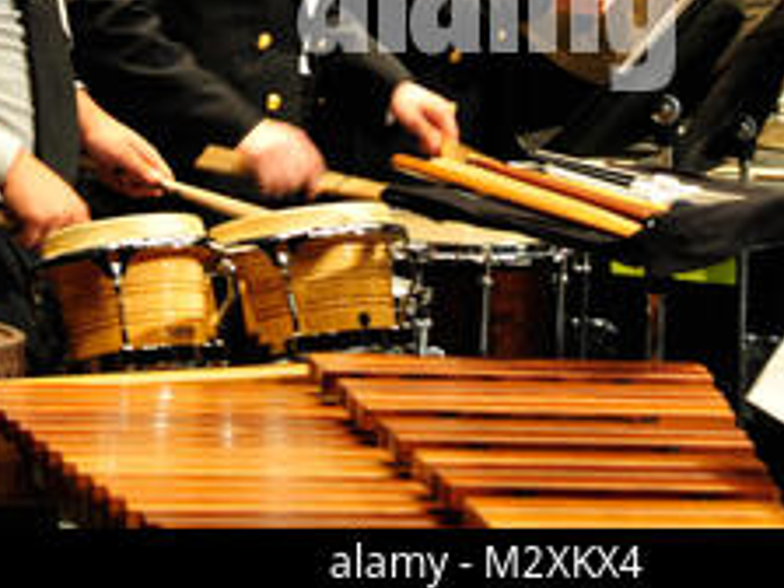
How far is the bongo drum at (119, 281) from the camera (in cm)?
549.6
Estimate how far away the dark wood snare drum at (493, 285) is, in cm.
719.1
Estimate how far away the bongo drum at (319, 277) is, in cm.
582.4
